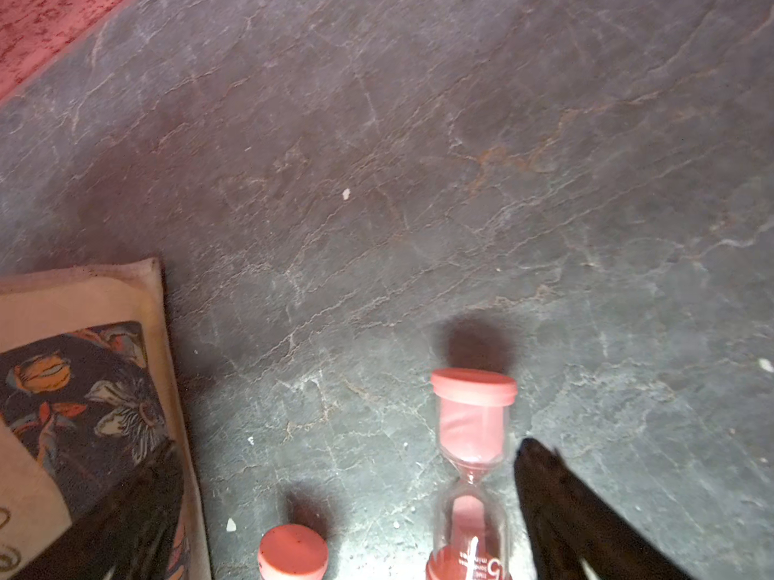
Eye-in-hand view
distance camera the bag at pixel <75, 395>
[cm] Roughly is fine.
Answer:
22 cm
Can you see if the bag at pixel <75, 395> is left of the fingertips?
Answer:
yep
